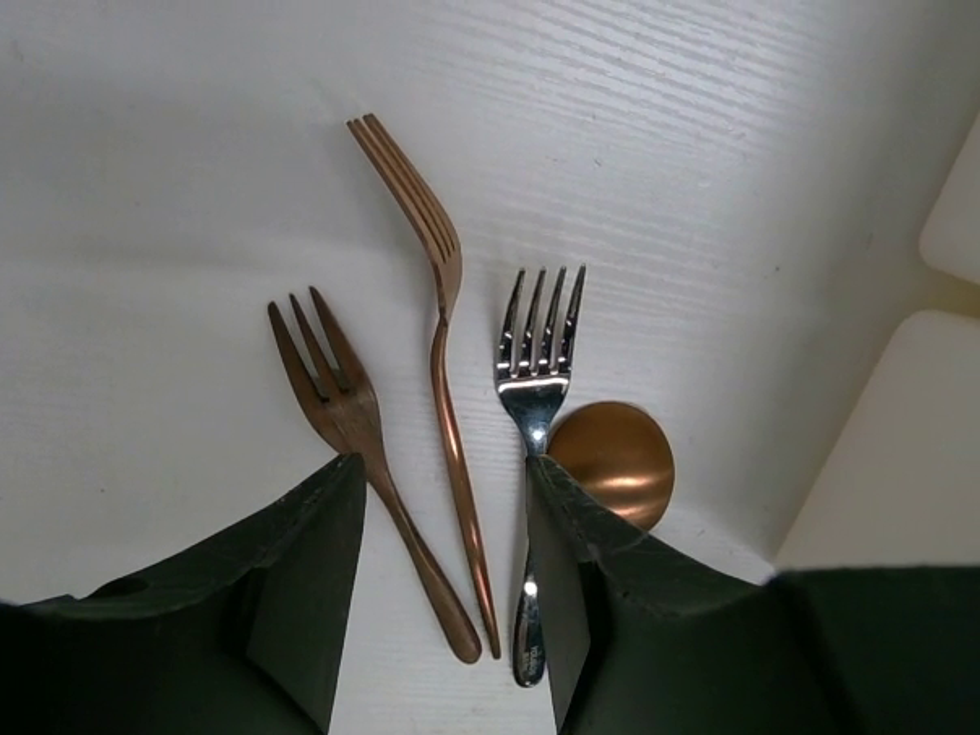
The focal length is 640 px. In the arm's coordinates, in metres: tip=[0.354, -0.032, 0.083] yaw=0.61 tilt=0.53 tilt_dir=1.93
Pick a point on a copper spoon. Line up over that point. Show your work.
Copper spoon: at (610, 445)
Where the gripper would land: (417, 370)
Offset right in the picture ~ 0.069 m
Offset up in the picture ~ -0.032 m
Picture right, in the arm's axes = (cos(yaw), sin(yaw)) = (cos(0.61), sin(0.61)) = (0.820, 0.573)
Picture up, in the arm's axes = (-sin(yaw), cos(yaw)) = (-0.573, 0.820)
Move = offset right * picture right + offset up * picture up = 0.069 * (0.820, 0.573) + (-0.032) * (-0.573, 0.820) = (0.075, 0.013) m
Target = tip + move = (0.354, -0.032) + (0.075, 0.013) = (0.429, -0.019) m
Length of the move = sqrt(0.075**2 + 0.013**2) = 0.076 m
Lined up before the move (within 0.02 m)? 0.076 >= 0.02, so no
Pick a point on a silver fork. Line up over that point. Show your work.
Silver fork: at (531, 382)
Where the gripper would land: (417, 370)
Offset right in the picture ~ 0.038 m
Offset up in the picture ~ -0.006 m
Picture right, in the arm's axes = (cos(yaw), sin(yaw)) = (cos(0.61), sin(0.61)) = (0.820, 0.573)
Picture up, in the arm's axes = (-sin(yaw), cos(yaw)) = (-0.573, 0.820)
Move = offset right * picture right + offset up * picture up = 0.038 * (0.820, 0.573) + (-0.006) * (-0.573, 0.820) = (0.035, 0.017) m
Target = tip + move = (0.354, -0.032) + (0.035, 0.017) = (0.389, -0.015) m
Length of the move = sqrt(0.035**2 + 0.017**2) = 0.039 m
Lined up before the move (within 0.02 m)? 0.039 >= 0.02, so no
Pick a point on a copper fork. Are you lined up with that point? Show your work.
Copper fork: at (425, 214)
Where the gripper would land: (417, 370)
Offset right in the picture ~ 0.004 m
Offset up in the picture ~ 0.051 m
Picture right, in the arm's axes = (cos(yaw), sin(yaw)) = (cos(0.61), sin(0.61)) = (0.820, 0.573)
Picture up, in the arm's axes = (-sin(yaw), cos(yaw)) = (-0.573, 0.820)
Move = offset right * picture right + offset up * picture up = 0.004 * (0.820, 0.573) + 0.051 * (-0.573, 0.820) = (-0.026, 0.044) m
Target = tip + move = (0.354, -0.032) + (-0.026, 0.044) = (0.328, 0.012) m
Length of the move = sqrt((-0.026)**2 + 0.044**2) = 0.051 m
Lined up (within 0.02 m)? 0.051 >= 0.02, so no
